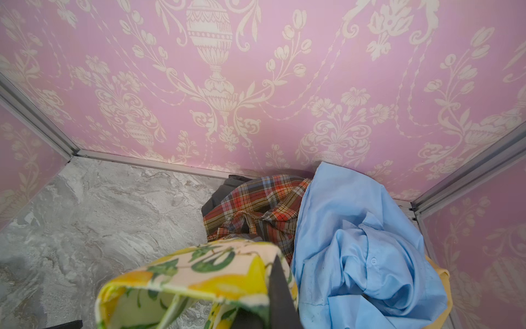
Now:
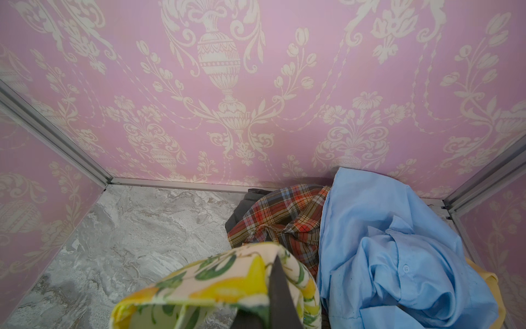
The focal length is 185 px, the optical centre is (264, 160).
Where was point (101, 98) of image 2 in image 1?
[69, 56]
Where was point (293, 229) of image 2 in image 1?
[271, 217]
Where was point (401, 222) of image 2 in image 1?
[373, 218]
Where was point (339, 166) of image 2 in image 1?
[322, 161]
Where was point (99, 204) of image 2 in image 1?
[61, 176]
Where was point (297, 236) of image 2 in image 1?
[274, 224]
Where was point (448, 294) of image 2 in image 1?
[407, 286]
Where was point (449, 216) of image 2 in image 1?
[415, 217]
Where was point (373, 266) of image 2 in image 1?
[344, 257]
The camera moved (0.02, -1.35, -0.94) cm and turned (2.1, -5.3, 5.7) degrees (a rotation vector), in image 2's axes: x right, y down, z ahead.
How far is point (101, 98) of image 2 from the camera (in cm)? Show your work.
Same point in image 1: (69, 56)
Lens distortion: small, but non-square pixels can throw off triangulation
Estimated depth ~ 45.8 cm
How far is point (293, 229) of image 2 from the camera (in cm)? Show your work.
Same point in image 1: (271, 217)
Lens distortion: small
Corrected for the turn = (271, 217) rotated by (-2.1, 5.3, -5.7) degrees = (295, 223)
Disparity in y = 223 - 229 = -6 px, too small to triangulate
Estimated depth ~ 38.1 cm
